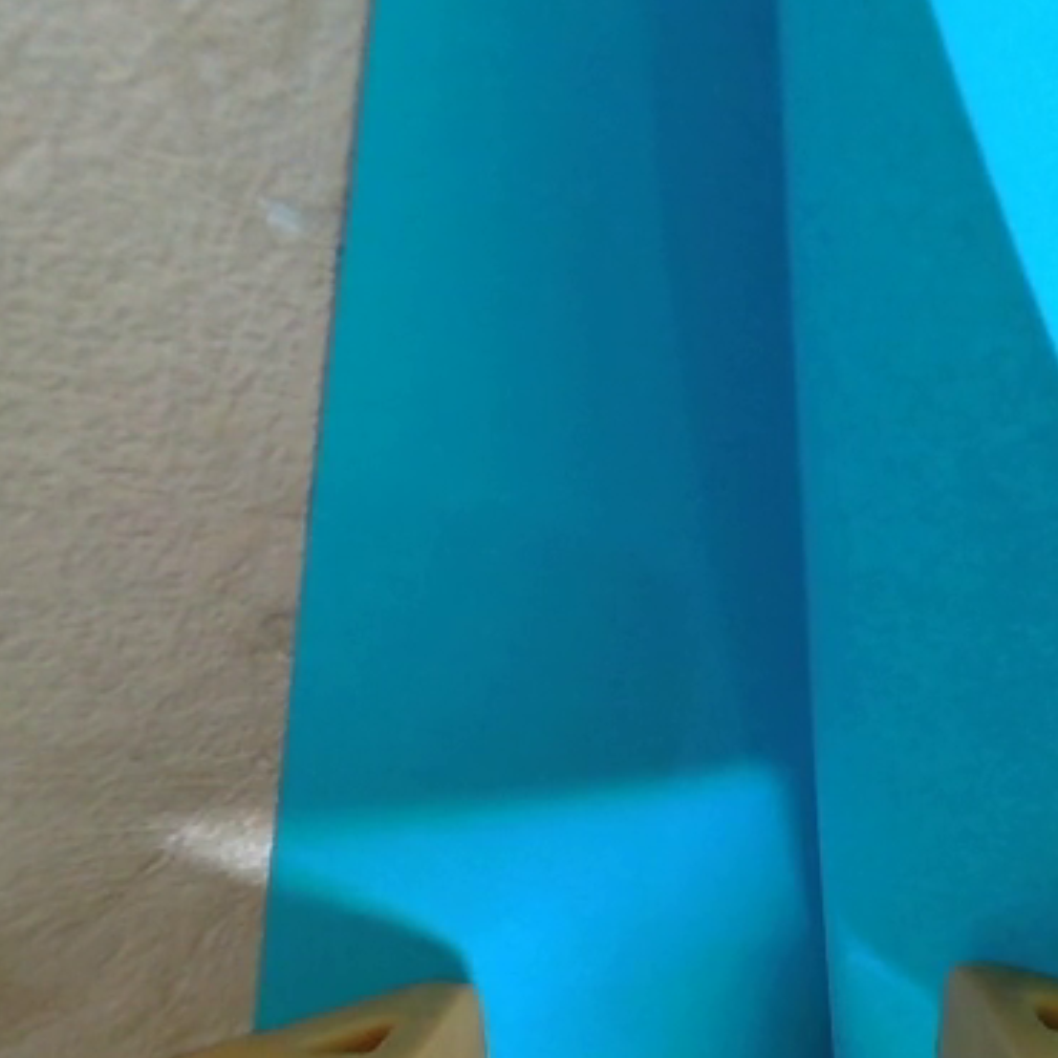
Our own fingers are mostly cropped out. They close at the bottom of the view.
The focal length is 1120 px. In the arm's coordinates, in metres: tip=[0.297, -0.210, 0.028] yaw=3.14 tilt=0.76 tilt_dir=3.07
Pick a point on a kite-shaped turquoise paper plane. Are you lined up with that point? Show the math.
Kite-shaped turquoise paper plane: pixel (744, 686)
Spot straight below the gripper: (629, 957)
Gap right in the image ≈ 0.014 m
Gap up in the image ≈ 0.023 m
Image right, in the arm's axes = (cos(yaw), sin(yaw)) = (cos(3.14), sin(3.14)) = (-1.000, 0.002)
Image up, in the arm's axes = (-sin(yaw), cos(yaw)) = (-0.002, -1.000)
Move = gap right × image right + gap up × image up = 0.014 × (-1.000, 0.002) + 0.023 × (-0.002, -1.000) = (-0.014, -0.023) m
New position = tip + move = (0.297, -0.210) + (-0.014, -0.023) = (0.283, -0.233) m
Distance to move = √((-0.014)² + (-0.023)²) = 0.027 m
Lined up (within 0.02 m)? 0.027 ≥ 0.02, so no
